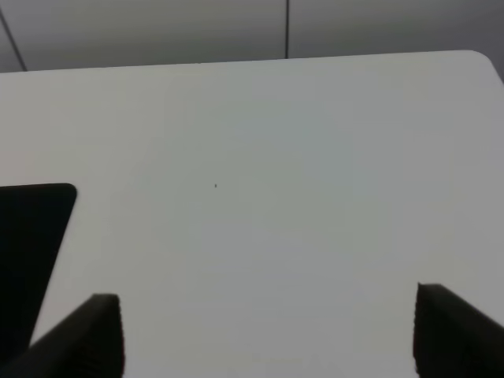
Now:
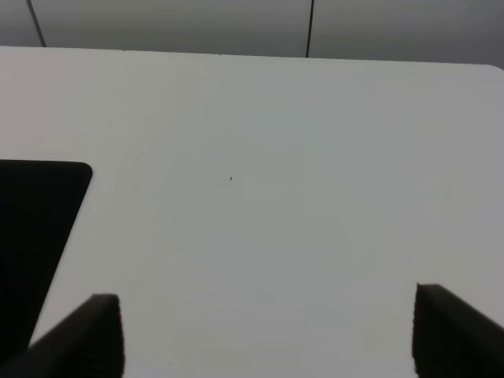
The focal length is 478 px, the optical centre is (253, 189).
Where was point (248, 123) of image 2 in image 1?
[231, 128]
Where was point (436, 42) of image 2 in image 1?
[415, 32]
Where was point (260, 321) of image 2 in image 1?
[253, 327]
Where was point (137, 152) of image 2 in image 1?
[121, 167]
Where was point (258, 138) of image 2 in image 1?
[242, 143]
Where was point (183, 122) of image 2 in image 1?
[165, 133]
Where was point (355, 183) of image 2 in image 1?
[341, 180]
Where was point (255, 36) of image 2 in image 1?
[233, 41]
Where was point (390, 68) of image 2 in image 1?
[369, 61]
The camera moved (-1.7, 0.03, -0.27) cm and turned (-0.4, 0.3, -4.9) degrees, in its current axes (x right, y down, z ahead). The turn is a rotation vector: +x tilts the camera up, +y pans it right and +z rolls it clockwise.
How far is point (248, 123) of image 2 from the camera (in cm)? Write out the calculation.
In image 1: (231, 128)
Lens distortion: small
Without the rotation = (231, 128) rotated by (0.4, -0.3, 4.9) degrees = (234, 123)
Parallax in x = 234 - 248 = -14 px
Pixels from centre = 234 - 253 = -19 px
Depth = (focal length * move right - pixels from centre * move ahead) / parallax = (478 * (-1.7) - (-19) * (-0.27)) / (-14) = (-812.6 - 5.13) / (-14) = -817.73 / (-14) = 58.4 cm
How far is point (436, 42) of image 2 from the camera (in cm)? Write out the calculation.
In image 1: (415, 32)
Lens distortion: small
Without the rotation = (415, 32) rotated by (0.4, -0.3, 4.9) degrees = (426, 43)
Parallax in x = 426 - 436 = -10 px
Pixels from centre = 426 - 253 = 173 px
Depth = (focal length * move right - pixels from centre * move ahead) / parallax = (478 * (-1.7) - 173 * (-0.27)) / (-10) = (-812.6 - (-46.71)) / (-10) = -765.89 / (-10) = 76.6 cm
